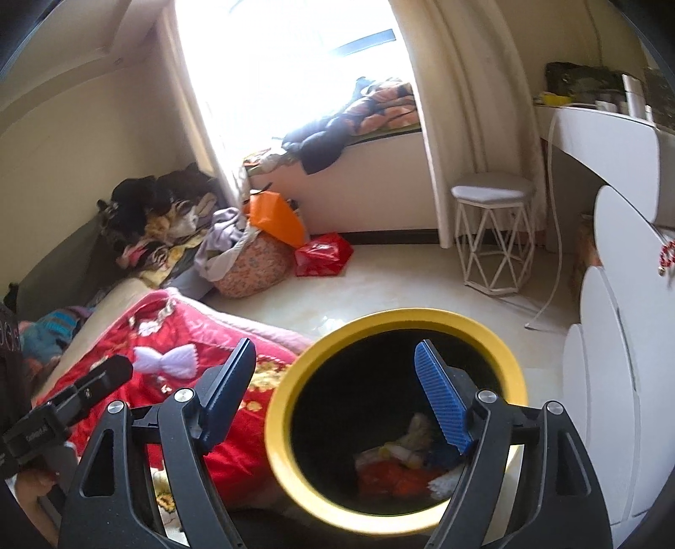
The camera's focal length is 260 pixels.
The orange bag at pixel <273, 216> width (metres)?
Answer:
0.225 m
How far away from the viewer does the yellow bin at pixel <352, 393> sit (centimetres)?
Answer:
35.1 cm
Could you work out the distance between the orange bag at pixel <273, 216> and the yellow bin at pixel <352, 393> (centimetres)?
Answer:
134.0 cm
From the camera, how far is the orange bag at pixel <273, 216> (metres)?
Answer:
1.510 m
